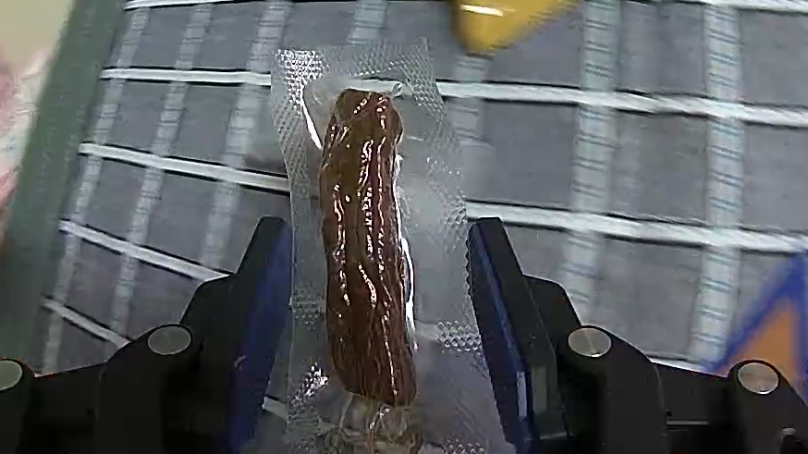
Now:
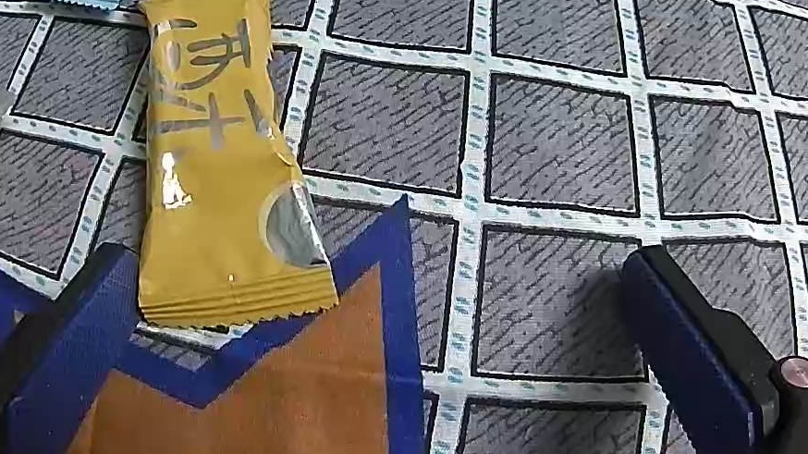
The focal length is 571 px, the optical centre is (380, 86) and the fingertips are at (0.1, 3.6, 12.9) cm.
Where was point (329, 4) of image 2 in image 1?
[733, 70]
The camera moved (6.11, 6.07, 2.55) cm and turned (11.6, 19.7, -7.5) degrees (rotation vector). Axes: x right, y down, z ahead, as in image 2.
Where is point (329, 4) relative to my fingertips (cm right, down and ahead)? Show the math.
Match in image 1: (733, 70)
Lens distortion: noticeable, but triangulation still works here
Without the rotation = (733, 70) rotated by (-11.6, -19.7, 7.5) degrees = (498, 211)
Disparity in y = 211 − 4 = 207 px
Pixels from centre = 211 − 86 = 125 px
Depth = (focal length × move down − pixels from centre × move ahead) ÷ disparity = (571 × 6.07 − 125 × 2.55) ÷ 207 = (3465.97 − 318.75) ÷ 207 = 3147.22 ÷ 207 = 15.2 cm
Right of the camera = (x − centre x) × depth ÷ focal length = (329 − 380) × 15.2 ÷ 571 = -1.4 cm
Down from the camera = (y − centre y) × depth ÷ focal length = (4 − 86) × 15.2 ÷ 571 = -2.2 cm
Offset = (right, down, depth) − fingertips = (-1.4, -2.2, 15.2) − (0.1, 3.6, 12.9) = (-1.5, -5.8, 2.3) cm
If I closed now, would that point be between the fingertips? no
